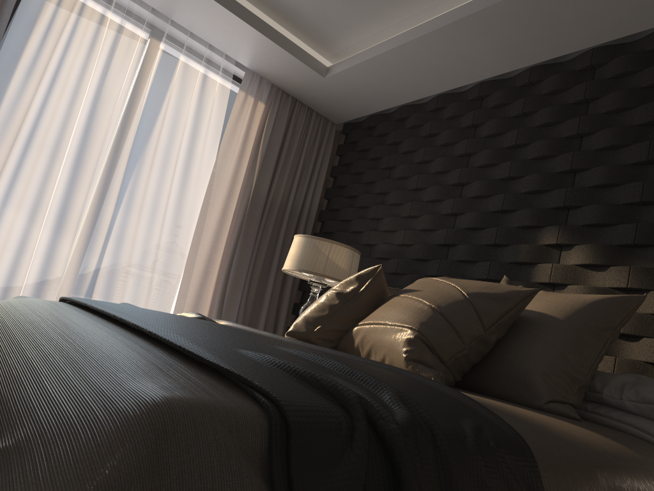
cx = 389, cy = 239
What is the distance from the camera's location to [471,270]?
3221 millimetres

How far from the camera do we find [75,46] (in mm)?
3426

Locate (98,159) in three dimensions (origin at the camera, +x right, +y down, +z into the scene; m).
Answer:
(-1.86, -0.51, 3.59)

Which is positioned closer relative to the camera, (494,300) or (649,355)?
(494,300)

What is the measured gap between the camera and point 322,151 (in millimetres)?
4845

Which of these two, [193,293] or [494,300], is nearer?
[494,300]

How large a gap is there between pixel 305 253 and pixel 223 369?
8.07ft

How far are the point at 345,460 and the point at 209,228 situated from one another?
11.8 feet

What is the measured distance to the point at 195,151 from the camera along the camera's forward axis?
13.2 feet

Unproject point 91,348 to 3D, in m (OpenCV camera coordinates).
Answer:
(-0.50, 0.18, 0.95)

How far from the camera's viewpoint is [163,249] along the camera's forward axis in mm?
3949

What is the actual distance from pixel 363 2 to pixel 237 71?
1434 millimetres

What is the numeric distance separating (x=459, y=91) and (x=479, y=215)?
43.7 inches

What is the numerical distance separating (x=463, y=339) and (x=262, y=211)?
9.46 ft

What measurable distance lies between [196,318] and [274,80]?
282 cm

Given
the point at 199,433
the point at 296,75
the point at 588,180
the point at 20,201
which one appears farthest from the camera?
the point at 296,75

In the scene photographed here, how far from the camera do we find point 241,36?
383 centimetres

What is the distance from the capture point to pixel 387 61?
3.68 m

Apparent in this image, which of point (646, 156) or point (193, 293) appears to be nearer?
point (646, 156)

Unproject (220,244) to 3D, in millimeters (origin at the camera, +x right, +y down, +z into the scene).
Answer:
(-1241, 34, 4130)

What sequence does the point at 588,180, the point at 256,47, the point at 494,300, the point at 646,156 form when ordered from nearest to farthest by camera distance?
1. the point at 494,300
2. the point at 646,156
3. the point at 588,180
4. the point at 256,47

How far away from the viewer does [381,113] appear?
4622 mm

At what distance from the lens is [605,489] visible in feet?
3.97
